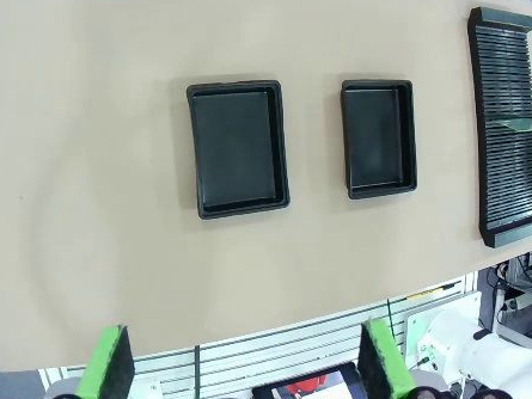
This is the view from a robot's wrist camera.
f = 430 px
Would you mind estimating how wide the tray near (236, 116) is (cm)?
13.3
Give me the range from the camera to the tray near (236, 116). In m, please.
0.630
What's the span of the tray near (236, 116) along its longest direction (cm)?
18.8
